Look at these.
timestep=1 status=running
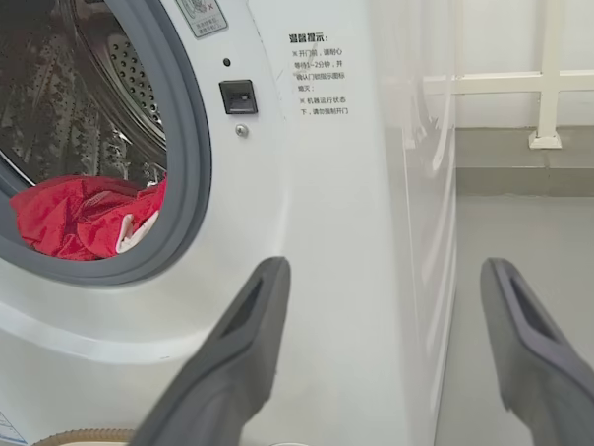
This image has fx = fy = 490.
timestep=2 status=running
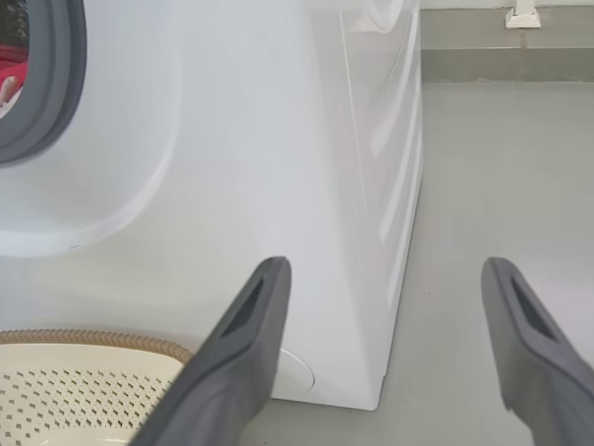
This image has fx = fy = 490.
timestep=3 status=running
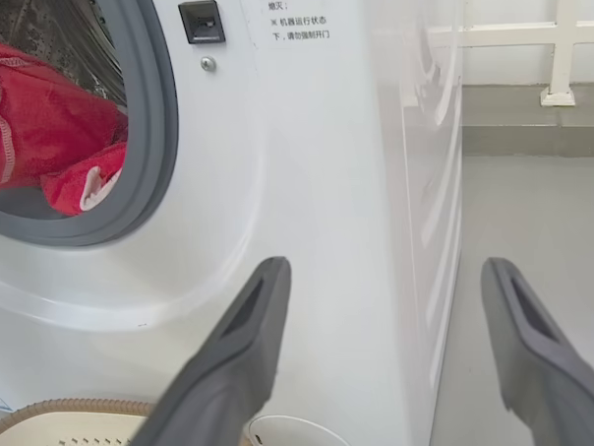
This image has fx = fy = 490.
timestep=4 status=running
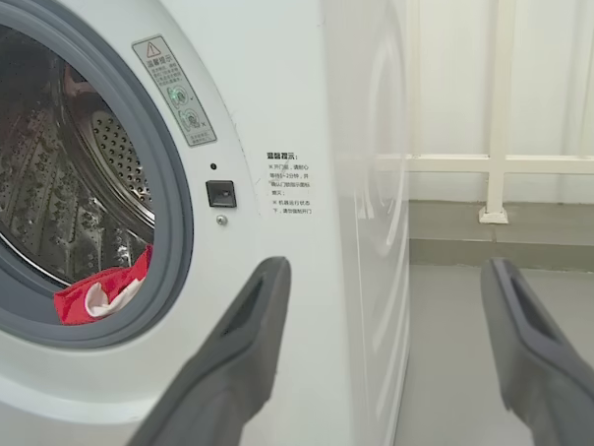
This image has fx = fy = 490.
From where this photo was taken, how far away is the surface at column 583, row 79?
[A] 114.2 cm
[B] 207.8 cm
A
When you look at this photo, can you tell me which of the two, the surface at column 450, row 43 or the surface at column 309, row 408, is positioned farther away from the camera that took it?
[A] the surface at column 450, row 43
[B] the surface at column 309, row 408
A
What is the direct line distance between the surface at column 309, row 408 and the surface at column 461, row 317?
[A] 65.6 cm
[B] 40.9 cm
A
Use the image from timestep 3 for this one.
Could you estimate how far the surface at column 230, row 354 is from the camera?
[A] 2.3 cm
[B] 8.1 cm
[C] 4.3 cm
B
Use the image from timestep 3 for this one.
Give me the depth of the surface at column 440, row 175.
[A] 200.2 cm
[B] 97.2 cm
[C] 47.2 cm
C
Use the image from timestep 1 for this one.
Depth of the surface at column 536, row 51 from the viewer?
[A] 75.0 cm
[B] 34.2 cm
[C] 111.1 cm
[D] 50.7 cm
C
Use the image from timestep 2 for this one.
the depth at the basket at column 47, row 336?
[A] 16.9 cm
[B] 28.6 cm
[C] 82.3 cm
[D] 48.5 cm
D
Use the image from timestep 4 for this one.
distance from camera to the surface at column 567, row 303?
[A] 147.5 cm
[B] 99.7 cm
B
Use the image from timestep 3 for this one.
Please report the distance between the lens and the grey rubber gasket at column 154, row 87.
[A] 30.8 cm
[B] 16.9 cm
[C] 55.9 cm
A
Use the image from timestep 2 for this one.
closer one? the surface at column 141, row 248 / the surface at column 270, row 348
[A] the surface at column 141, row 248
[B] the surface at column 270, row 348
B
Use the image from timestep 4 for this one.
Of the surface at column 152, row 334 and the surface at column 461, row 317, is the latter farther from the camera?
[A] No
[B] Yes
B
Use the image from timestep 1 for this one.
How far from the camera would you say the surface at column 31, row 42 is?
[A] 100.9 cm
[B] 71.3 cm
B
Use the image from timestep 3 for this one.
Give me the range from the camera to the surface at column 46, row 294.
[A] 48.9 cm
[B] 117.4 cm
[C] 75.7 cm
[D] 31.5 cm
A
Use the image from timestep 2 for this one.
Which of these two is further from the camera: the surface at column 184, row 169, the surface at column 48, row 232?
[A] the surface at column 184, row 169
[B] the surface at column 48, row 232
B
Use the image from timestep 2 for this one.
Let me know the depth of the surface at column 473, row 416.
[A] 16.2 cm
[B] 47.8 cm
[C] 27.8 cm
B
